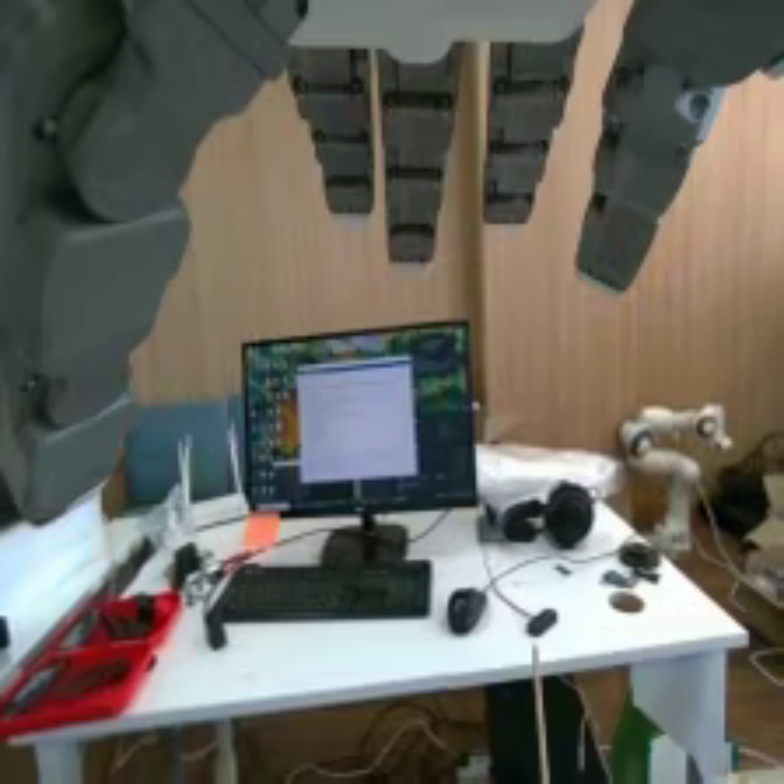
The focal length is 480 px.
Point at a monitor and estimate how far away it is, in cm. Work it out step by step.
Pixel: (379, 421)
Endpoints: (247, 433), (471, 424)
Size in pixels = sqrt((471 - 247)^2 + (433 - 424)^2) = 224 px
Real size ≈ 53.2 cm
Depth = focal length * real size / size in pixels = 480 * 53.2 / 224 = 114.0 cm
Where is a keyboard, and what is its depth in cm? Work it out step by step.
Pixel: (379, 593)
Endpoints: (225, 594), (428, 589)
Size in pixels = sqrt((428 - 225)^2 + (594 - 589)^2) = 203 px
Real size ≈ 42.8 cm
Depth = focal length * real size / size in pixels = 480 * 42.8 / 203 = 101.2 cm
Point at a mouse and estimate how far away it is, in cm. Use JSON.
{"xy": [467, 607], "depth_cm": 86.9}
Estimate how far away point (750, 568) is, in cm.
212.3
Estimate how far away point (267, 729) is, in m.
1.814
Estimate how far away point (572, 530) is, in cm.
107.1
